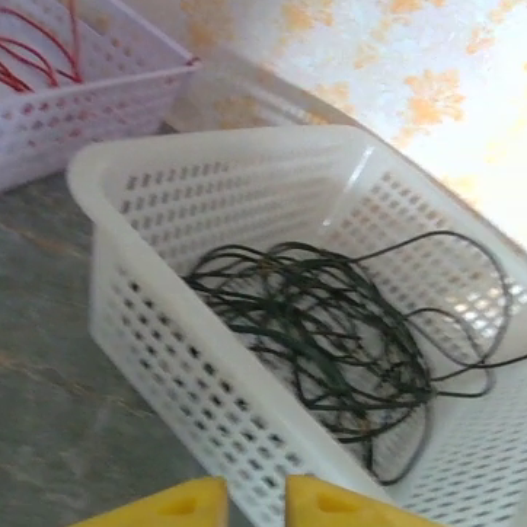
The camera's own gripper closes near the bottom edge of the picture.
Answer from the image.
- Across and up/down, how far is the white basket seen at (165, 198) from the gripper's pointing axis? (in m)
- 0.052 m left, 0.023 m down
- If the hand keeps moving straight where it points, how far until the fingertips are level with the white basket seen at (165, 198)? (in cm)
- about 24.6 cm
